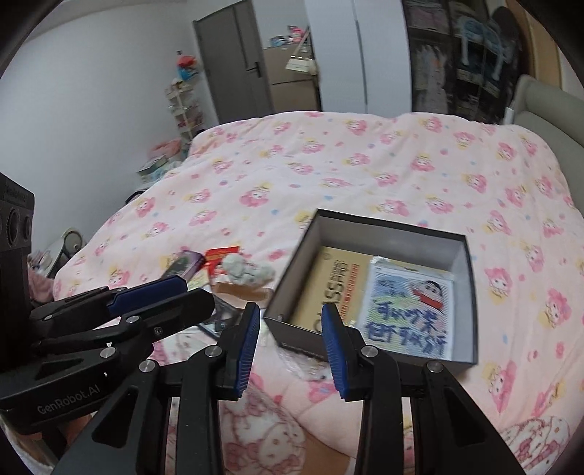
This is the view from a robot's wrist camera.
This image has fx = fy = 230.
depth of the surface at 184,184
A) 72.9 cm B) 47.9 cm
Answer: A) 72.9 cm
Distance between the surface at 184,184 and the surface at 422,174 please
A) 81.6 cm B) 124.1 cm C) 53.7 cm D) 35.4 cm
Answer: A) 81.6 cm
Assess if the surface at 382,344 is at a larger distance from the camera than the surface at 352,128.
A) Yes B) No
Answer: B) No
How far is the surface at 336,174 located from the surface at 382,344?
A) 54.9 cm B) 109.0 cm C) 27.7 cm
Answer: A) 54.9 cm
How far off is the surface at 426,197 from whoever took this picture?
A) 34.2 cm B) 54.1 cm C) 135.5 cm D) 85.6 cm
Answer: B) 54.1 cm
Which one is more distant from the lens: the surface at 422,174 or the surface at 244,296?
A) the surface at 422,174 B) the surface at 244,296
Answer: A) the surface at 422,174
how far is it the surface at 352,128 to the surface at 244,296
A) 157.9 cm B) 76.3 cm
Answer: B) 76.3 cm
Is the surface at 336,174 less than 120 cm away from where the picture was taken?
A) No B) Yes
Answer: B) Yes
